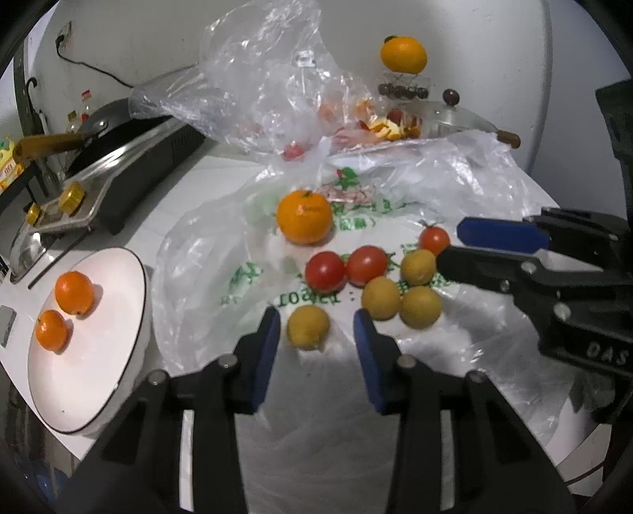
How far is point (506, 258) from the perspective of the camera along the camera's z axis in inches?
3.23

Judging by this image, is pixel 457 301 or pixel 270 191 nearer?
pixel 457 301

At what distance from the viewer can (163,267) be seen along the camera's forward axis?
0.359ft

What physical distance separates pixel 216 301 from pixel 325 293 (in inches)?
2.87

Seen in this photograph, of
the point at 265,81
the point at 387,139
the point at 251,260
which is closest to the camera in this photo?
the point at 251,260

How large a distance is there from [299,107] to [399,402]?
0.32m

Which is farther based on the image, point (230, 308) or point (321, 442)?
point (230, 308)

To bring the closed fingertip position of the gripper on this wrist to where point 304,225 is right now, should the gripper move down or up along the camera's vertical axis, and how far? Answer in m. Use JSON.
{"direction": "up", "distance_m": 0.057}

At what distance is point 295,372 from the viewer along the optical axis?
0.13 m

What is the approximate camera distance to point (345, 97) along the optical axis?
28.6 centimetres

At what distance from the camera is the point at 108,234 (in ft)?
0.81

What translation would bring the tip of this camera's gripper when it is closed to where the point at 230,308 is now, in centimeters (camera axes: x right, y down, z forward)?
(-5.5, 0.0, 1.8)

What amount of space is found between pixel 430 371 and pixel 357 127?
1.068 feet

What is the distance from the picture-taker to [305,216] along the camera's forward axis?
0.18m

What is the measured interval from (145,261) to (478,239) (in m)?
0.28

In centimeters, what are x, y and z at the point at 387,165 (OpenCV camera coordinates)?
(6.7, -8.3, 20.7)

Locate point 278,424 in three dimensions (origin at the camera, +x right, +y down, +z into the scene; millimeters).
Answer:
(-19, 89, 105)

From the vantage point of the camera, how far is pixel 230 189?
11.18 inches

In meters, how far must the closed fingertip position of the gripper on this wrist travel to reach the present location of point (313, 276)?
0.03

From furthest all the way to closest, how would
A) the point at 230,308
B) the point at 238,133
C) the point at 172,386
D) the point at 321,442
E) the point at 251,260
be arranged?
the point at 238,133 > the point at 251,260 > the point at 230,308 > the point at 321,442 > the point at 172,386

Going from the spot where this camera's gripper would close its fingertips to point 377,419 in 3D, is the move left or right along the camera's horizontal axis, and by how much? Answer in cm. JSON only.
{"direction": "right", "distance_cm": 3.3}

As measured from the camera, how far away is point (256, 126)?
29.3 centimetres

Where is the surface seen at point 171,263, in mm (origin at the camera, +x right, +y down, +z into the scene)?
(-77, 4, 114)

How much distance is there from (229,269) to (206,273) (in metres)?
0.02

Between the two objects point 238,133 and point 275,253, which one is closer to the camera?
point 275,253

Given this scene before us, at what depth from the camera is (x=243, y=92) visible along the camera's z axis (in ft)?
0.83

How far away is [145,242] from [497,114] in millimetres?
856
